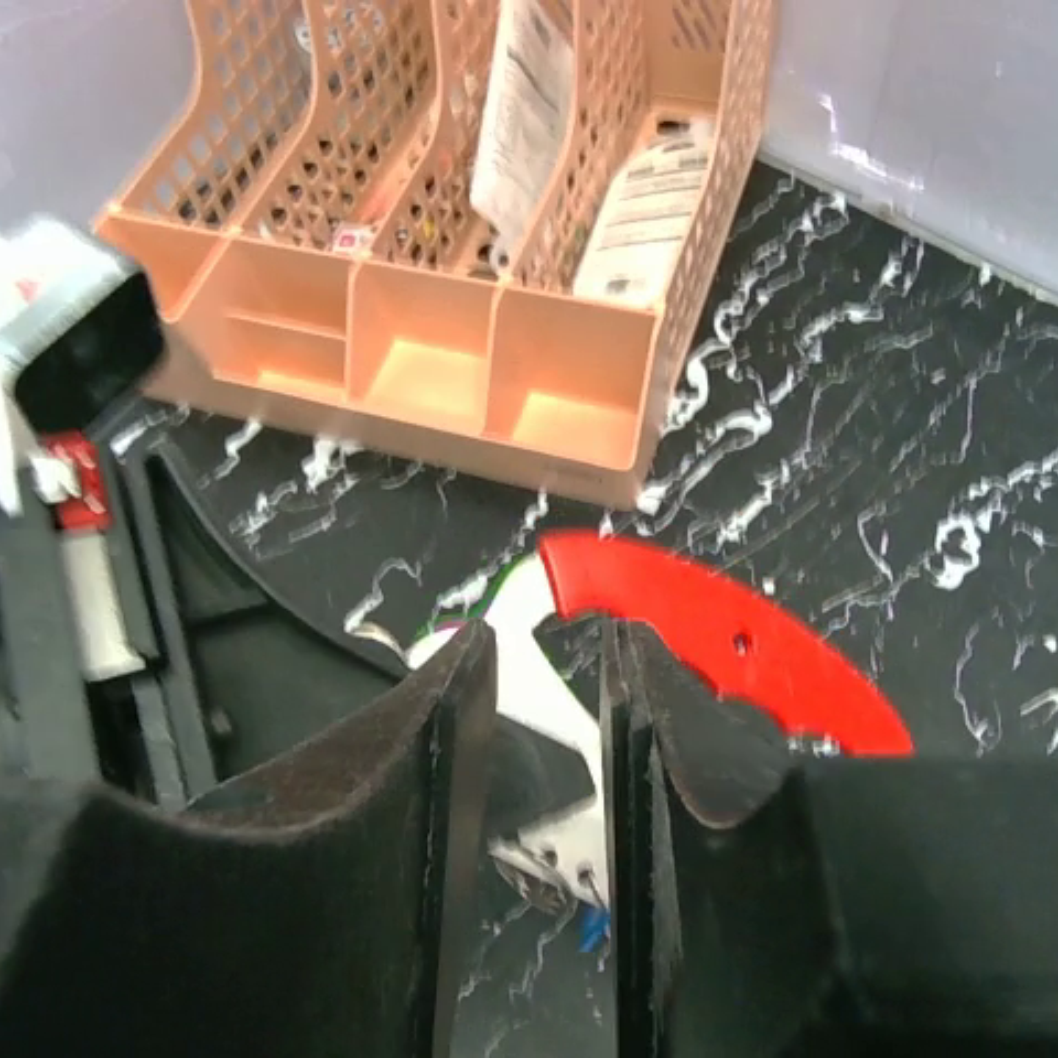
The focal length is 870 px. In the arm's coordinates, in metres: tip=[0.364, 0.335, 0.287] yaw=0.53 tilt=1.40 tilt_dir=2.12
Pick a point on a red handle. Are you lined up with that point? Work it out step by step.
Red handle: pixel (748, 644)
Spot straight below the gripper: (584, 737)
Offset right in the image ≈ 0.042 m
Offset up in the image ≈ 0.028 m
Image right, in the arm's axes = (cos(yaw), sin(yaw)) = (cos(0.53), sin(0.53)) = (0.863, 0.506)
Image up, in the arm's axes = (-sin(yaw), cos(yaw)) = (-0.506, 0.863)
Move = offset right × image right + offset up × image up = 0.042 × (0.863, 0.506) + 0.028 × (-0.506, 0.863) = (0.022, 0.045) m
New position = tip + move = (0.364, 0.335) + (0.022, 0.045) = (0.386, 0.380) m
Length of the move = √(0.022² + 0.045²) = 0.050 m
Lined up (within 0.02 m)? 0.050 ≥ 0.02, so no
